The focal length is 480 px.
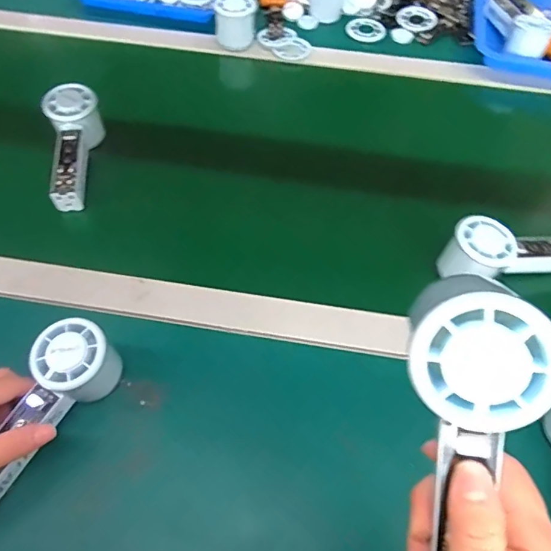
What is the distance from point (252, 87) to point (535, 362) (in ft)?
2.40

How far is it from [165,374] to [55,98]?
34.8 cm

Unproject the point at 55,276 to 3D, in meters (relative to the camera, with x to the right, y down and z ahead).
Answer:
(-0.224, 0.001, 0.481)

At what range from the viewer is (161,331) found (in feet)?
1.48

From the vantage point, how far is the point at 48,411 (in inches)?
14.58

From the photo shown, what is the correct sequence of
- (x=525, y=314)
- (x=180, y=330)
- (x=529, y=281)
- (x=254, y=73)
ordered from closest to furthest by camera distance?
1. (x=525, y=314)
2. (x=180, y=330)
3. (x=529, y=281)
4. (x=254, y=73)

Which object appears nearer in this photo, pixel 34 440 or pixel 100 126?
pixel 34 440

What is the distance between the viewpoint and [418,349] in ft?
0.66

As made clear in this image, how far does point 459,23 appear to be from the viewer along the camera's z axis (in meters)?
0.74

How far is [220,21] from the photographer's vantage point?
0.67m

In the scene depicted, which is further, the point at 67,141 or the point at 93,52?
the point at 93,52

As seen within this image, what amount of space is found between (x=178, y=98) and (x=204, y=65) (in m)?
0.09

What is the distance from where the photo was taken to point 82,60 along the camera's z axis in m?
0.96

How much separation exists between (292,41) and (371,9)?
0.16 m

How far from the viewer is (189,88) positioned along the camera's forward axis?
31.83 inches

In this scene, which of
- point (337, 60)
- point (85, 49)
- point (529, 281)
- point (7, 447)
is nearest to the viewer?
point (7, 447)

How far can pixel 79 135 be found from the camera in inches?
21.22

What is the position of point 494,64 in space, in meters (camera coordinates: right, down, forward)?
(0.321, -0.311, 0.687)

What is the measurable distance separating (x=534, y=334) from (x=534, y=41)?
65.3cm

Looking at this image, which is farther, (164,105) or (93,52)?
(93,52)

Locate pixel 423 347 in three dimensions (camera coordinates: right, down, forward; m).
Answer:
(0.062, 0.030, 0.202)

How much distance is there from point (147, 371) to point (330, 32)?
0.59m

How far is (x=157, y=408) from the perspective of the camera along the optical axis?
41.9 cm
